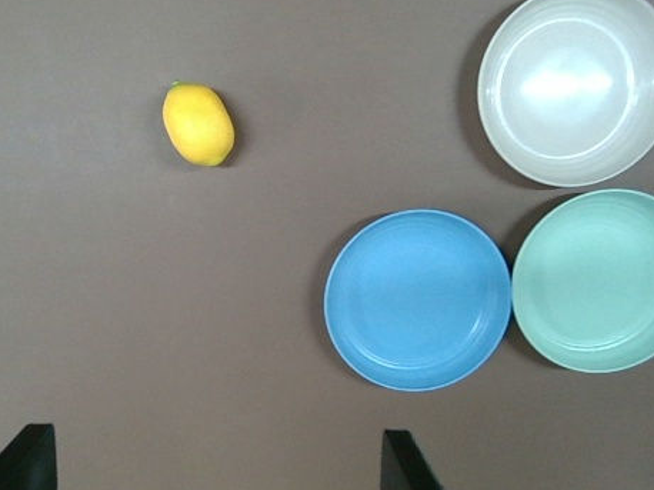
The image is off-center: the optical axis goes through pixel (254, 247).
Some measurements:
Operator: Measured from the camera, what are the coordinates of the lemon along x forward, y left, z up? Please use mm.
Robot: (518, 52, 112)
